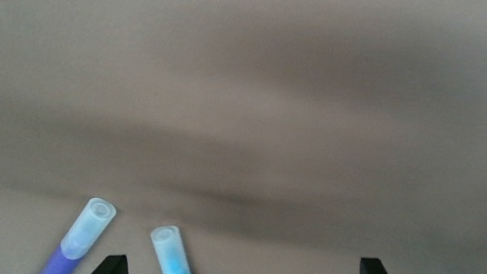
**Question:** How far does the TCP still need to travel forward to reach the level of the purple pen near x=64, y=265? A rough figure will do.
**Answer:** 60 millimetres.

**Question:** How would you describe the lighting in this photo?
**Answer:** Dim, with soft shadows

**Question:** Would you say the purple pen near x=64, y=265 is left or right of the gripper?
**Answer:** Left.

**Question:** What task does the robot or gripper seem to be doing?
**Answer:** Probably reaching for a pen-like object

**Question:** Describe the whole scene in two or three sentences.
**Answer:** Two slim cylindrical objects that look like pens or markers lie on a plain grey-brown surface, near the lower left. One has a pale blue end and a purple-blue body, and the other is light blue. Dark gripper tips show at the bottom edge, and soft shadows fall across the otherwise empty surface.

